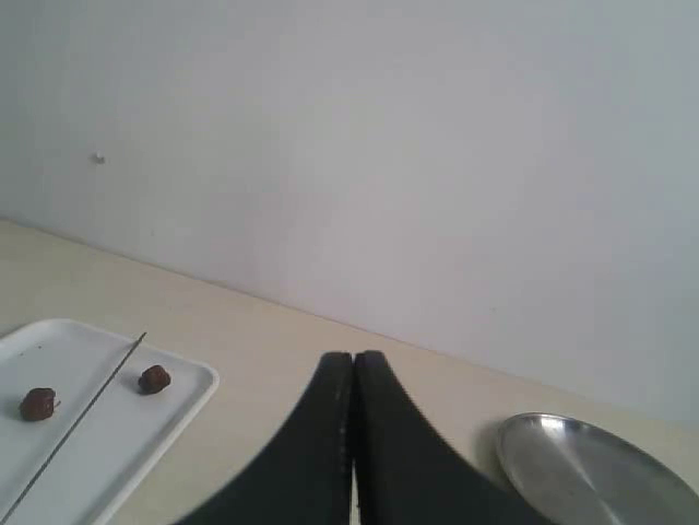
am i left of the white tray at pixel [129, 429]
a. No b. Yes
a
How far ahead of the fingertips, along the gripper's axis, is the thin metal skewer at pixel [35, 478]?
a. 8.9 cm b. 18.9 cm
b
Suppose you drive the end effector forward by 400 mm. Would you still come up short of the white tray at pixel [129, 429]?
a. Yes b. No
b
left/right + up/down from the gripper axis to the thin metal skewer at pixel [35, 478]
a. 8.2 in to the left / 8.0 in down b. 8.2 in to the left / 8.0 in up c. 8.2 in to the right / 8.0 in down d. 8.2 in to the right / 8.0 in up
a
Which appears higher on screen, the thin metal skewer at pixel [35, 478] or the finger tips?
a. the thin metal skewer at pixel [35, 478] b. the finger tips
b
